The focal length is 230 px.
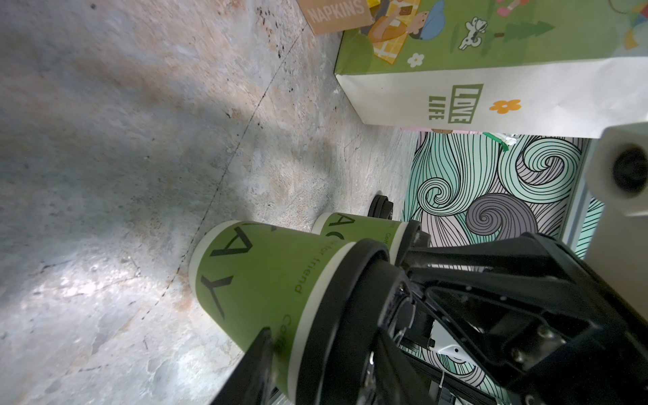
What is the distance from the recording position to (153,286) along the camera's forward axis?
13.1 centimetres

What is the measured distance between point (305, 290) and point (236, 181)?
102 millimetres

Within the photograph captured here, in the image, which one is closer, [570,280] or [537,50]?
[570,280]

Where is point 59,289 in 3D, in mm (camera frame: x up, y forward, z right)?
(-33, 99, -113)

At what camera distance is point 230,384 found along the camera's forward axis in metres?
0.064

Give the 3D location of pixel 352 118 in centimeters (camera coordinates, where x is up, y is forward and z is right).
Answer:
(11.2, 30.5, 4.5)

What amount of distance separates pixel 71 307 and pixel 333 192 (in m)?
0.245

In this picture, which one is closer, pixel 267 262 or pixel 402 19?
pixel 267 262

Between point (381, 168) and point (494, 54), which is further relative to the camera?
point (381, 168)

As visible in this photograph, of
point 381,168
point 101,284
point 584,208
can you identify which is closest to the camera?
point 101,284

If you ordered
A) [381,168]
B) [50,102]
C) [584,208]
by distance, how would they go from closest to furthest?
1. [50,102]
2. [381,168]
3. [584,208]

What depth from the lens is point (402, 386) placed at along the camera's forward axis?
0.210 feet

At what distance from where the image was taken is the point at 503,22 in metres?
0.182

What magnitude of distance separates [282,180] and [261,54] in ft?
0.304

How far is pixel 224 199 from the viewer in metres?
0.161

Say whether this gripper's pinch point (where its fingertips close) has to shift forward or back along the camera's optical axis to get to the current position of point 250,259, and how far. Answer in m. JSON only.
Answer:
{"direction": "forward", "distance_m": 0.025}

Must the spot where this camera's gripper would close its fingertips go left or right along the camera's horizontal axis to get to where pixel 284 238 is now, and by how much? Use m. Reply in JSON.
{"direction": "left", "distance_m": 0.019}

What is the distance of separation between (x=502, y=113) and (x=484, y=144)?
0.560m

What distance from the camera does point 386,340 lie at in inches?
3.29

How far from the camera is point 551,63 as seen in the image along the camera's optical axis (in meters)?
0.165

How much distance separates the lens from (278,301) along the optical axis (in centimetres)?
9.9

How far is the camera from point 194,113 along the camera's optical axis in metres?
0.132

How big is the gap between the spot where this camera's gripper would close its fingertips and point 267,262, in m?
0.041

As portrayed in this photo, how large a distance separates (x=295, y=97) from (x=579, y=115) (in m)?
0.255

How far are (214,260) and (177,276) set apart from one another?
3.1 centimetres

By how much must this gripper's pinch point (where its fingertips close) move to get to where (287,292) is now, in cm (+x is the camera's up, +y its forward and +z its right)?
(1.7, 0.4, -1.3)

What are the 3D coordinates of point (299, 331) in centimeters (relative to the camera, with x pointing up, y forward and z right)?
(-4.5, 8.9, -0.8)
